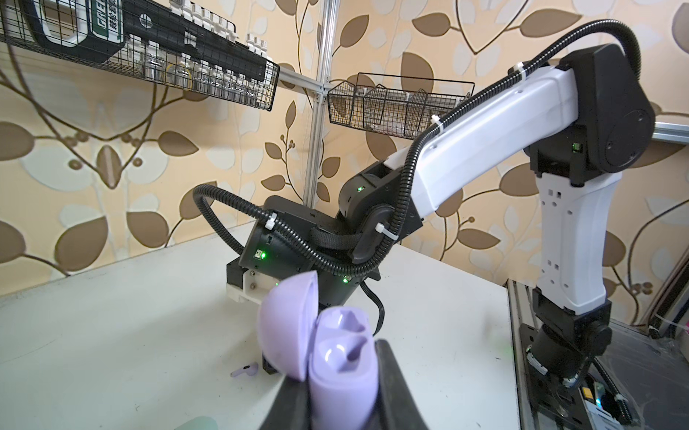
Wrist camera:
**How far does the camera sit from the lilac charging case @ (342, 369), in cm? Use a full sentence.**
The camera depth at the lilac charging case @ (342, 369) is 6.9 centimeters.

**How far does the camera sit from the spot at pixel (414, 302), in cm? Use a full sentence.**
The camera depth at the spot at pixel (414, 302) is 53.7 centimeters.

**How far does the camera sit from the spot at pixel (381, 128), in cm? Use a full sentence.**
The camera depth at the spot at pixel (381, 128) is 65.9 centimeters.

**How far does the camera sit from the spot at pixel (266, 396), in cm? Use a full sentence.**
The camera depth at the spot at pixel (266, 396) is 31.1 centimeters.

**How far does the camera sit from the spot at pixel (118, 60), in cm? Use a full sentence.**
The camera depth at the spot at pixel (118, 60) is 32.5 centimeters.

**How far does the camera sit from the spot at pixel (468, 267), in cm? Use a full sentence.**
The camera depth at the spot at pixel (468, 267) is 76.3 centimeters.

